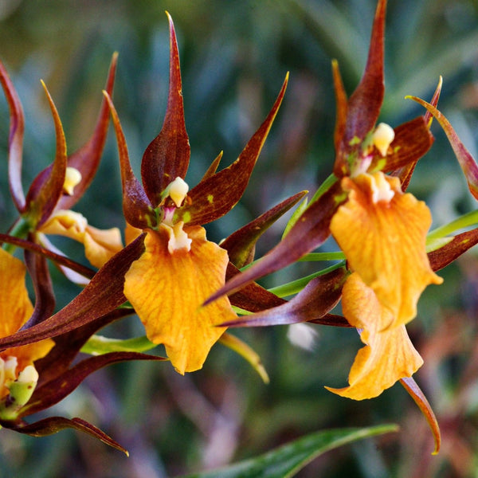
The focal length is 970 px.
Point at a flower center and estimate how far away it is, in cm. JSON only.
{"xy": [169, 217], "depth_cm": 13.9}
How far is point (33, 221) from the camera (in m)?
0.156
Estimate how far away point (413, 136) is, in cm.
13.0
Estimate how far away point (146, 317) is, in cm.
12.8
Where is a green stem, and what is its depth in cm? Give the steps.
Position in the image: (115, 345)
Opposite edges: (81, 347), (155, 344)
Apparent size = √((155 - 81)² + (347 - 344)²) = 74 px
Real size ≈ 1.1 cm
Distance from the camera = focal length × real size / apparent size = 970 × 1.1 / 74 = 14.4 cm
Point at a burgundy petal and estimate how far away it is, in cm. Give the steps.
Position in the image: (170, 136)
Opposite edges: (155, 206), (168, 13)
Apparent size = √((168 - 155)² + (206 - 13)²) = 193 px
Real size ≈ 2.7 cm
Distance from the camera = focal length × real size / apparent size = 970 × 2.7 / 193 = 13.6 cm
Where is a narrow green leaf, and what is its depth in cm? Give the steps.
Position in the image: (295, 454)
Opposite edges: (183, 476), (397, 425)
Apparent size = √((397 - 183)² + (476 - 425)²) = 220 px
Real size ≈ 4.1 cm
Distance from the camera = focal length × real size / apparent size = 970 × 4.1 / 220 = 18.1 cm
